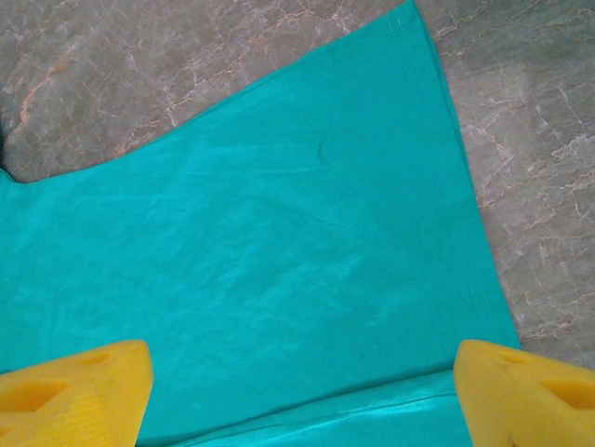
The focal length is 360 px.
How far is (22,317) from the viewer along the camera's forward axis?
1.141ft

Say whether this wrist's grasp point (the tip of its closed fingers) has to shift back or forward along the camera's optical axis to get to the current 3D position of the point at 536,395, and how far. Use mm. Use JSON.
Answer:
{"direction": "back", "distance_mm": 29}

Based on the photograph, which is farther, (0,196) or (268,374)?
(0,196)

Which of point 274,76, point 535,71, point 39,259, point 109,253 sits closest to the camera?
point 535,71

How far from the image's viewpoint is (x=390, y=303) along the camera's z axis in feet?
0.82

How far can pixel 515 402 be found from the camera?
0.07 meters

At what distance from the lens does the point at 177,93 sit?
0.935ft

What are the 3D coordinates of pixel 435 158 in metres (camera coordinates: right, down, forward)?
(0.087, -0.040, 0.235)

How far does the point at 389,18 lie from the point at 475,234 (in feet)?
0.49

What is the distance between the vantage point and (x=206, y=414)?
29.8cm

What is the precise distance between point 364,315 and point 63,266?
0.27 metres

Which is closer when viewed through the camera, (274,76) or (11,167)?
(274,76)

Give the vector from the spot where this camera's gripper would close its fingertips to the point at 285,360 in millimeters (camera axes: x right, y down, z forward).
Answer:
(-12, 71, 181)

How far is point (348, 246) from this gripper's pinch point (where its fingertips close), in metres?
0.17

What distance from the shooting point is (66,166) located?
12.66 inches

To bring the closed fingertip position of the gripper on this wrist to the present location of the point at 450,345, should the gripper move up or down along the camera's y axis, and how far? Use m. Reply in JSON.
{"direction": "down", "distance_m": 0.048}

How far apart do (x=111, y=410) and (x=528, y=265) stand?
0.777 ft

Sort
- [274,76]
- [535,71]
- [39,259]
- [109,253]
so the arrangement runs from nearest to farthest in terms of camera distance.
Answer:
[535,71]
[274,76]
[109,253]
[39,259]

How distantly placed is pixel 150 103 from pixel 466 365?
29.2 cm

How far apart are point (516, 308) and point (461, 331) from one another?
3.7 cm

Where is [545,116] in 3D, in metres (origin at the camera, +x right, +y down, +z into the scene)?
(0.147, -0.062, 0.217)

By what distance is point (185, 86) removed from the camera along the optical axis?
11.11 inches

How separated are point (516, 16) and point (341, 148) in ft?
0.43

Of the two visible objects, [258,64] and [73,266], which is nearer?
[258,64]

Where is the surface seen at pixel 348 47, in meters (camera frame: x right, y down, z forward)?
(0.032, -0.117, 0.245)

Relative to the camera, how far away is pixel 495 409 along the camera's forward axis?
7.6 centimetres

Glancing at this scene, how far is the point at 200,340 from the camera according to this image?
293 mm
